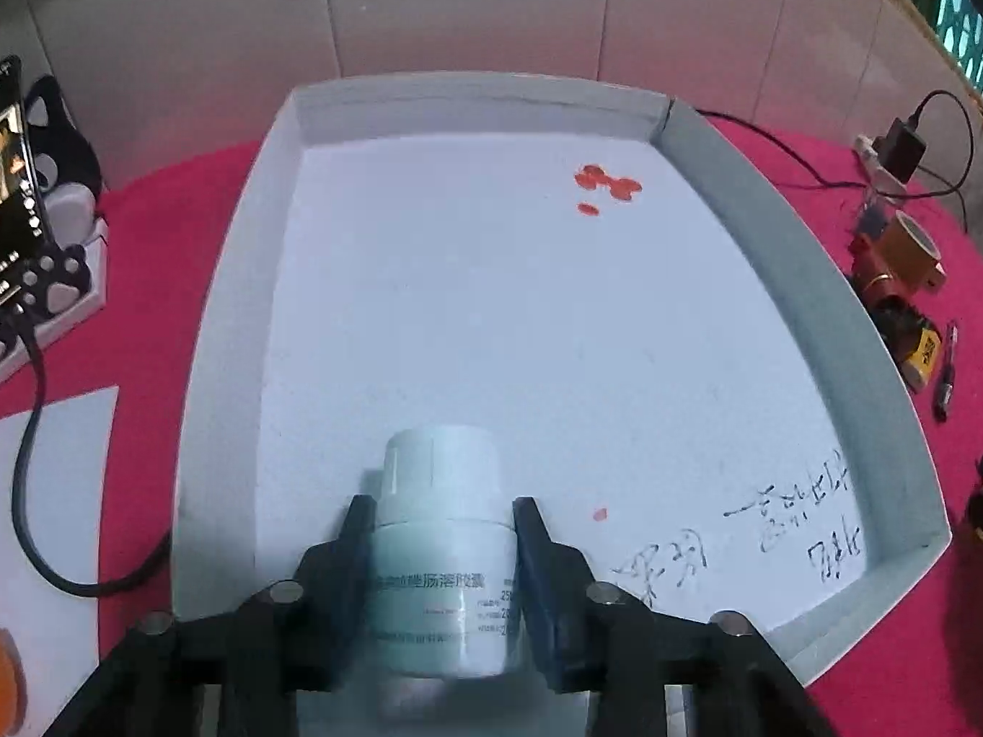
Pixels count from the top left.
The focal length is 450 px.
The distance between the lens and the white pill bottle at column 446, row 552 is 0.090 m.
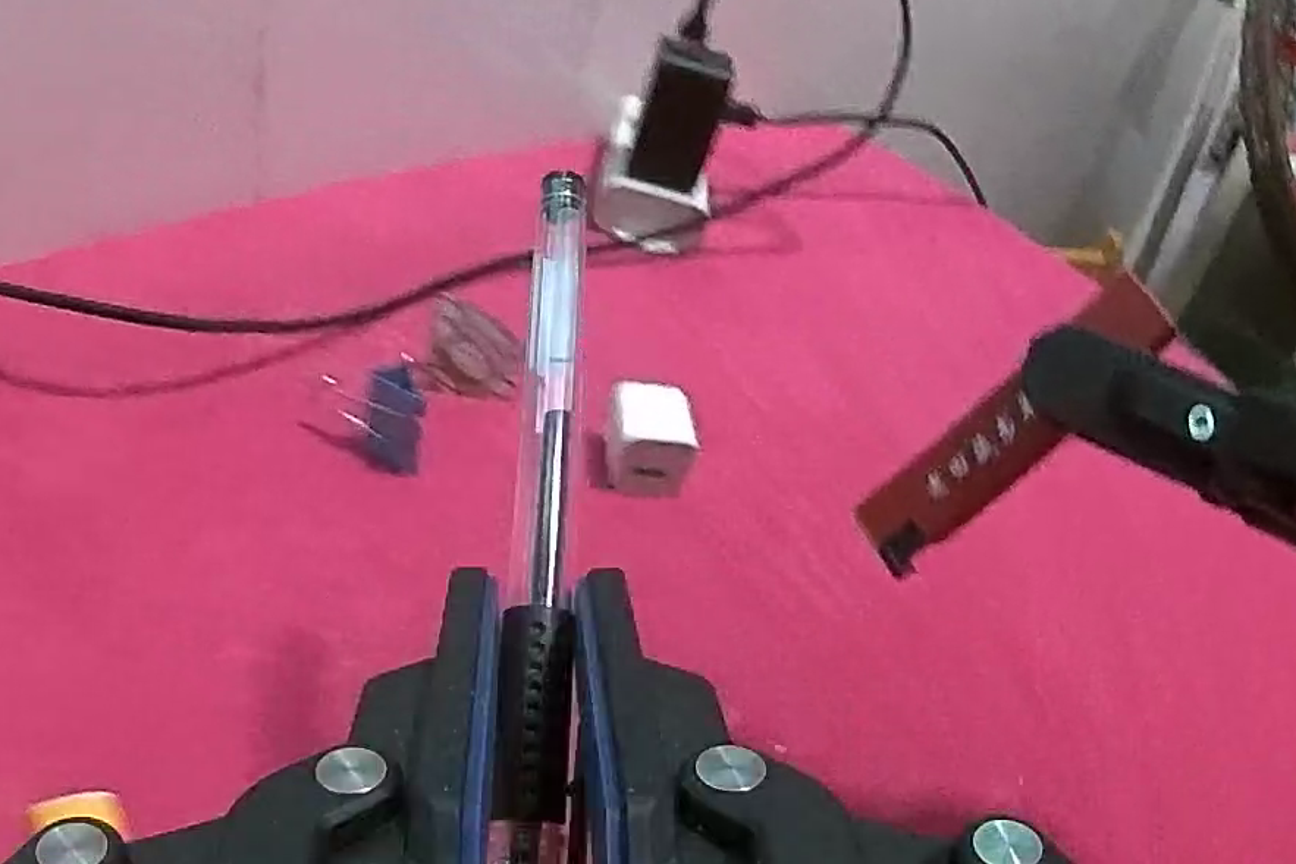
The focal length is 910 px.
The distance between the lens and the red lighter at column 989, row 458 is 0.167 m.
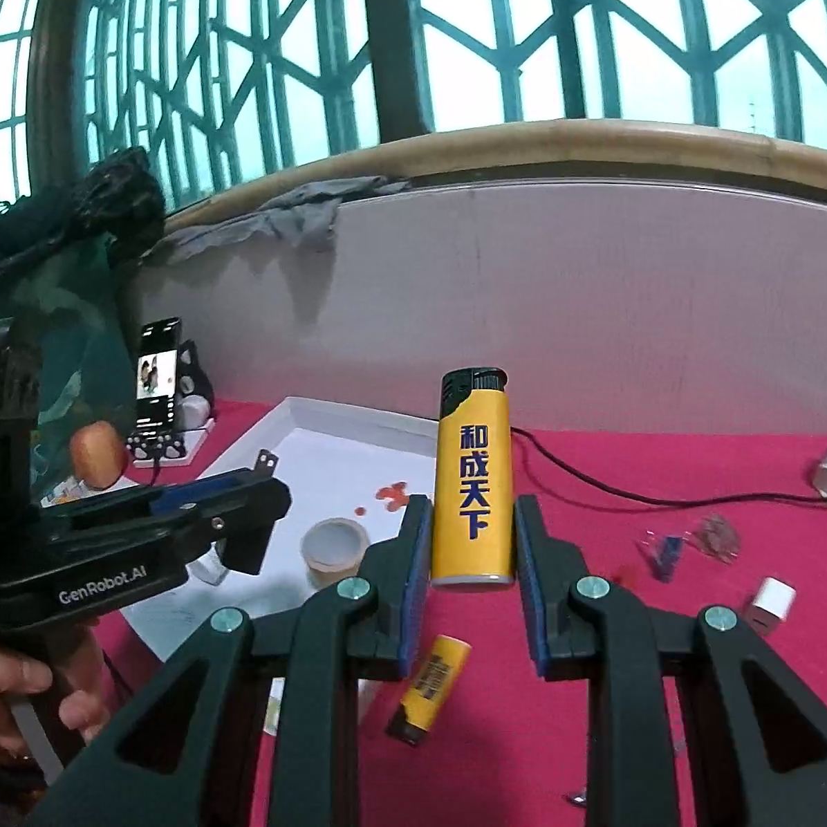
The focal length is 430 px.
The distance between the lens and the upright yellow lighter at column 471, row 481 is 0.123 m.
